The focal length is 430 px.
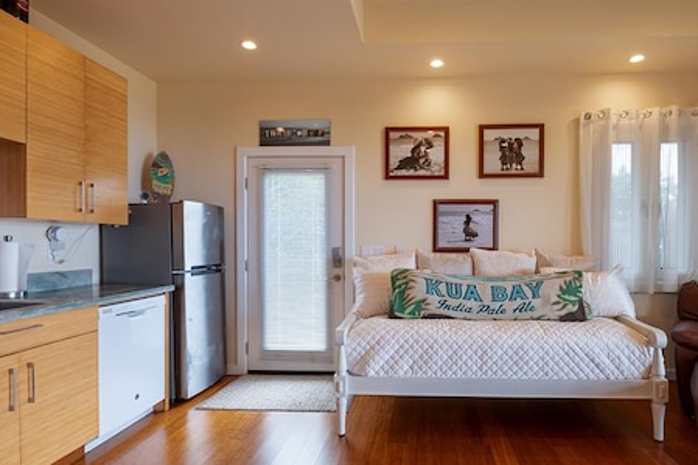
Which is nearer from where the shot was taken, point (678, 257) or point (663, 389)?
point (663, 389)

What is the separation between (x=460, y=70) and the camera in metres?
3.50

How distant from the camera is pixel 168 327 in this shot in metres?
3.10

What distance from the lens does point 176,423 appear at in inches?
112

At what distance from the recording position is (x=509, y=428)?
2.55 m

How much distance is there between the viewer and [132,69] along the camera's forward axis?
376 centimetres

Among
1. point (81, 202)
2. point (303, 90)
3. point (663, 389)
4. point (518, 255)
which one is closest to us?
point (663, 389)

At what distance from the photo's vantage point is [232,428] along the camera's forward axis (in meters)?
2.70

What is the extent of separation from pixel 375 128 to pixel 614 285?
227 centimetres

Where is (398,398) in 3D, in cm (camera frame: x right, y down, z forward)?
(38, 124, 313)

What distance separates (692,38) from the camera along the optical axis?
2.76m

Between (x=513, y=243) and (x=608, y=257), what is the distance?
0.75 metres

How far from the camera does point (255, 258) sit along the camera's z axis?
12.6ft

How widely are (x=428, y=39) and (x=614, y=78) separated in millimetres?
1678

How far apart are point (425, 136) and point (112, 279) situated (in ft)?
8.64

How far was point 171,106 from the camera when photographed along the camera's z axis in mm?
4043

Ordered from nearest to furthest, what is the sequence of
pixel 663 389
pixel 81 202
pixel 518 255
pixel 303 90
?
pixel 663 389 → pixel 81 202 → pixel 518 255 → pixel 303 90

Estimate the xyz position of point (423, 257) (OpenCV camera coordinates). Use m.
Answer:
(0.62, 0.20, 3.40)

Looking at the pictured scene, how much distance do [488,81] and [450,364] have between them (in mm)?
2435

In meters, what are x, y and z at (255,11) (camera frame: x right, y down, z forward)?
(-0.54, -1.32, 2.75)

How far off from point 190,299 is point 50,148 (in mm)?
1276

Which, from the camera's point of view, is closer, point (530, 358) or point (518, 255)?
point (530, 358)

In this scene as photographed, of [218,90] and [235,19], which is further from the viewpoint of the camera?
[218,90]
